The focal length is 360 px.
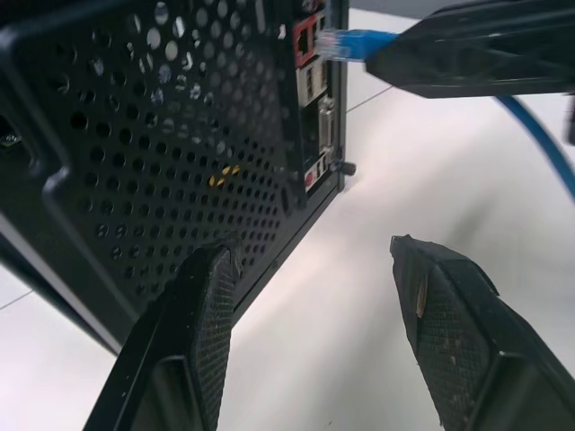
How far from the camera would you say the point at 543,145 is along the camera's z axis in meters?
0.113

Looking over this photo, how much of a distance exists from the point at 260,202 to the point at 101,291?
88 millimetres

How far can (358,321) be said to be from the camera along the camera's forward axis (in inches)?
7.69

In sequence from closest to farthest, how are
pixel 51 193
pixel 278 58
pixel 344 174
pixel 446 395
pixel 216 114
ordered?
pixel 446 395, pixel 51 193, pixel 216 114, pixel 278 58, pixel 344 174

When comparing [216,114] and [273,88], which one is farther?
[273,88]

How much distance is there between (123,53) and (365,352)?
16.7 centimetres

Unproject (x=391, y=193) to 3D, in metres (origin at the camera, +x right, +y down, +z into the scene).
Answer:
(0.079, -0.019, 0.270)

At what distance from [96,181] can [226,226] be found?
2.75 inches

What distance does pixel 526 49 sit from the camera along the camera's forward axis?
93 mm

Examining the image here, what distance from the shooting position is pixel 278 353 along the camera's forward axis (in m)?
0.186

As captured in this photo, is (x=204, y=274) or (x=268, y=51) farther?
(x=268, y=51)

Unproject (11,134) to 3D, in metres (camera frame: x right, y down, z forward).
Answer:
(-0.065, -0.020, 0.082)

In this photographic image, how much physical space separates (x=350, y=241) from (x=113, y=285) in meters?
0.158

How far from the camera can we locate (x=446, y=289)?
7.0 centimetres

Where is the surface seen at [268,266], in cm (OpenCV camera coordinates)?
(-1.2, 2.9, 21.4)

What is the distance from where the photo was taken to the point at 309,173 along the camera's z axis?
22.5 cm

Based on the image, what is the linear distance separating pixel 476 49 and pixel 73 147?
0.116 metres

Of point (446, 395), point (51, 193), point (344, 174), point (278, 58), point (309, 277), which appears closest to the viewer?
point (446, 395)

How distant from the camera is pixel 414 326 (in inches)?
3.42

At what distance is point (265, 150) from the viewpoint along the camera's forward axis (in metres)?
0.173

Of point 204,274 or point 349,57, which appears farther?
point 349,57

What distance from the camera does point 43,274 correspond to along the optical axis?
105mm

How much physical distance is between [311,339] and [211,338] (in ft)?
0.422
